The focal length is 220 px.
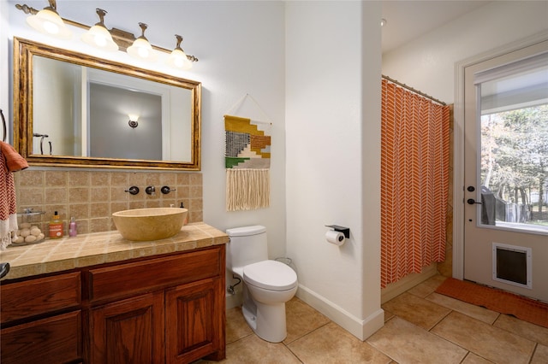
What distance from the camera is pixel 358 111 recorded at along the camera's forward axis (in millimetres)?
1562

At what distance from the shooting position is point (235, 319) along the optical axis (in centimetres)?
184

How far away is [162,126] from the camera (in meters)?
1.69

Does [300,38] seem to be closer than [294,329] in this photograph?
No

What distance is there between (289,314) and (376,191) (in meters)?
1.26

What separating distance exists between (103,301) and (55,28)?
1544 mm

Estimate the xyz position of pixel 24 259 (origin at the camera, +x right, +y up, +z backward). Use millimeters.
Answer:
(-1108, -344, -979)

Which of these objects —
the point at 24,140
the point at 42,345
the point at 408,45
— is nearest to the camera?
the point at 42,345

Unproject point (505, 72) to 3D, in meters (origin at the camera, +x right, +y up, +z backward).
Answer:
(2.28, 1.09, -2.18)

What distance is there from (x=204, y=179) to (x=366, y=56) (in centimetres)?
155

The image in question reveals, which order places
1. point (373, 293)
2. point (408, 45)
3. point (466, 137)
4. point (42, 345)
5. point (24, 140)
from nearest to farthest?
point (42, 345) < point (24, 140) < point (373, 293) < point (466, 137) < point (408, 45)

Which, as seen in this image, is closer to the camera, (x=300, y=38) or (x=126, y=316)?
(x=126, y=316)

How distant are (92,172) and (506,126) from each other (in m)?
3.60

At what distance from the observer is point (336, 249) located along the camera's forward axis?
176 cm

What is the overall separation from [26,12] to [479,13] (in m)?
3.82

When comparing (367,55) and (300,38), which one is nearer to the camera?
(367,55)

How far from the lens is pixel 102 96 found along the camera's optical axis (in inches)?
58.6

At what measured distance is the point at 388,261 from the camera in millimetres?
1894

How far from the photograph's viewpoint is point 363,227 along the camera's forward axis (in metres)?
1.56

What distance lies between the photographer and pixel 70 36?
134 centimetres

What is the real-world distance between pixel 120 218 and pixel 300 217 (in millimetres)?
1455

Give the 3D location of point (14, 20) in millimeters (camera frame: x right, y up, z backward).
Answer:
(-1492, 930, -1271)

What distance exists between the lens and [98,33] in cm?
136
